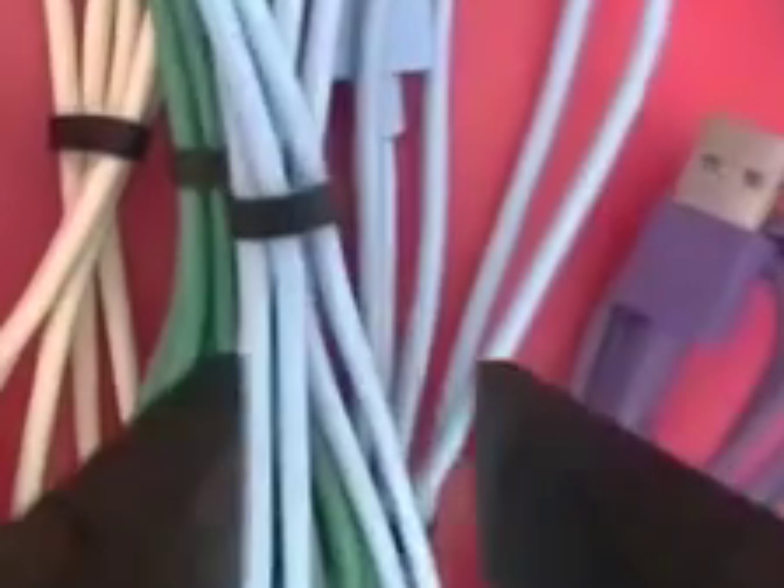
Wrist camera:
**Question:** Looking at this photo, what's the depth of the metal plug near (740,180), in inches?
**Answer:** 5.7 in from the camera.

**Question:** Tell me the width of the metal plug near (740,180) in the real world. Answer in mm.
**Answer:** It measures about 12 mm.

